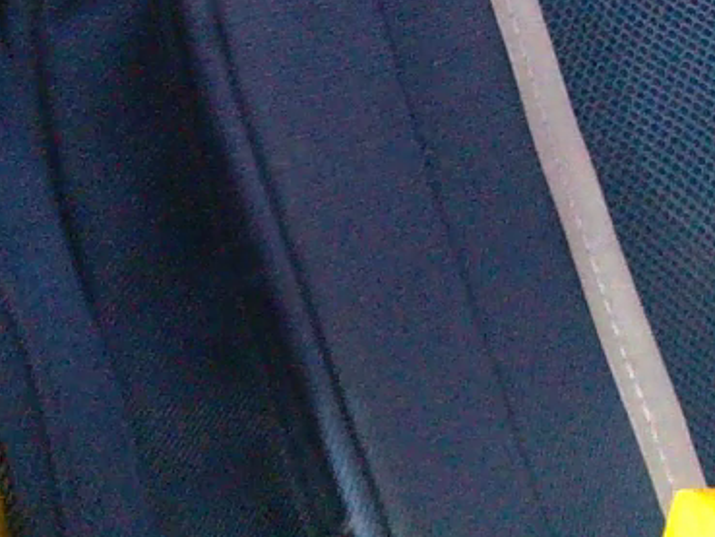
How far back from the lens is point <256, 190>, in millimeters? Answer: 112 mm
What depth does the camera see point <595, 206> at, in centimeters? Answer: 13.2 cm
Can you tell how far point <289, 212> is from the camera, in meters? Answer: 0.114 m
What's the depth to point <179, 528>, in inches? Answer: 4.6 in
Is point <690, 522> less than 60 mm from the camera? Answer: no
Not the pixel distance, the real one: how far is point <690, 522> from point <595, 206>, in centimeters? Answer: 5.8 cm
